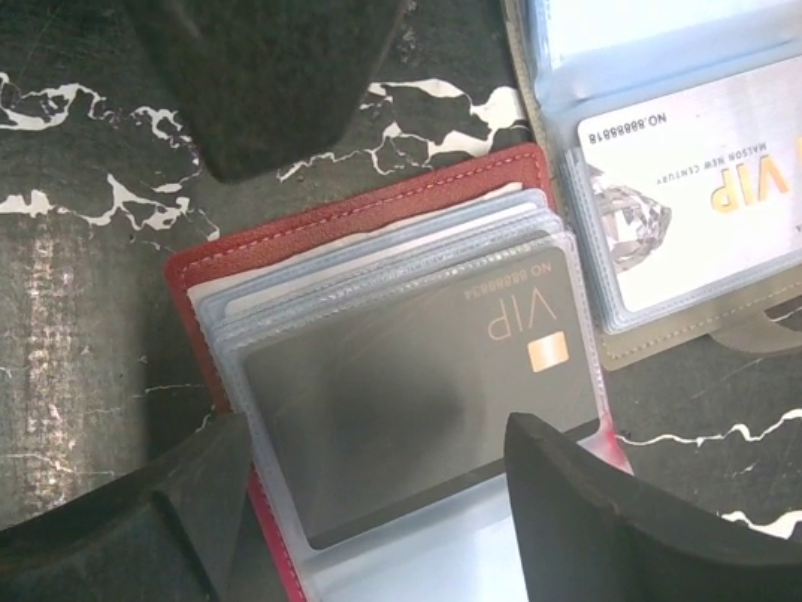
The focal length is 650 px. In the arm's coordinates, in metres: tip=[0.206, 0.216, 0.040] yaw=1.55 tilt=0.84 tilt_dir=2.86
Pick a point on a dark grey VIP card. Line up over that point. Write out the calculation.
Dark grey VIP card: at (390, 387)
Spot straight below the gripper: (341, 412)
Gap right in the picture ≈ 0.013 m
Gap up in the picture ≈ 0.006 m
Picture right, in the arm's axes = (cos(yaw), sin(yaw)) = (cos(1.55), sin(1.55)) = (0.021, 1.000)
Picture up, in the arm's axes = (-sin(yaw), cos(yaw)) = (-1.000, 0.021)
Move = gap right × picture right + gap up × picture up = 0.013 × (0.021, 1.000) + 0.006 × (-1.000, 0.021) = (-0.006, 0.013) m
New position = tip + move = (0.206, 0.216) + (-0.006, 0.013) = (0.200, 0.229) m
Length of the move = √((-0.006)² + 0.013²) = 0.014 m
Already lined up (within 0.02 m)? 0.014 < 0.02, so yes
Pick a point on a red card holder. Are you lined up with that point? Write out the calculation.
Red card holder: at (259, 247)
Spot straight below the gripper: (341, 412)
Gap right in the picture ≈ -0.018 m
Gap up in the picture ≈ 0.041 m
Picture right, in the arm's axes = (cos(yaw), sin(yaw)) = (cos(1.55), sin(1.55)) = (0.021, 1.000)
Picture up, in the arm's axes = (-sin(yaw), cos(yaw)) = (-1.000, 0.021)
Move = gap right × picture right + gap up × picture up = -0.018 × (0.021, 1.000) + 0.041 × (-1.000, 0.021) = (-0.041, -0.017) m
New position = tip + move = (0.206, 0.216) + (-0.041, -0.017) = (0.165, 0.199) m
Length of the move = √((-0.041)² + (-0.017)²) = 0.044 m
Lined up (within 0.02 m)? 0.044 ≥ 0.02, so no
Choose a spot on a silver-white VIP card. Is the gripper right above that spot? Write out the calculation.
Silver-white VIP card: at (725, 168)
Spot straight below the gripper: (341, 412)
Gap right in the picture ≈ 0.112 m
Gap up in the picture ≈ 0.064 m
Picture right, in the arm's axes = (cos(yaw), sin(yaw)) = (cos(1.55), sin(1.55)) = (0.021, 1.000)
Picture up, in the arm's axes = (-sin(yaw), cos(yaw)) = (-1.000, 0.021)
Move = gap right × picture right + gap up × picture up = 0.112 × (0.021, 1.000) + 0.064 × (-1.000, 0.021) = (-0.062, 0.113) m
New position = tip + move = (0.206, 0.216) + (-0.062, 0.113) = (0.144, 0.329) m
Length of the move = √((-0.062)² + 0.113²) = 0.129 m
Lined up (within 0.02 m)? 0.129 ≥ 0.02, so no
